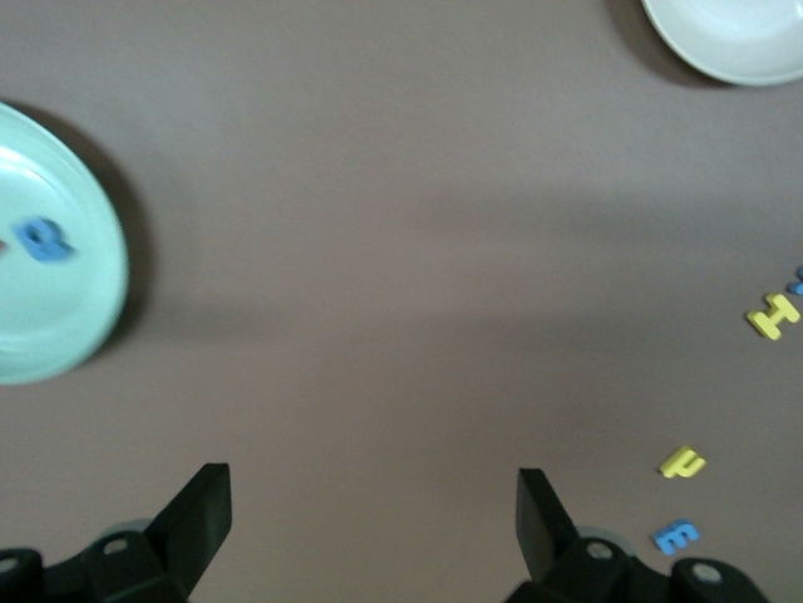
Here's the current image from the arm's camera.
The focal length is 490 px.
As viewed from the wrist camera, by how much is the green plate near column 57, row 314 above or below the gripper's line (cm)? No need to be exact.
Approximately 4 cm up.
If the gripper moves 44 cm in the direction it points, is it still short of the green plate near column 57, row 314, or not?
no
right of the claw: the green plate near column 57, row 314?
no
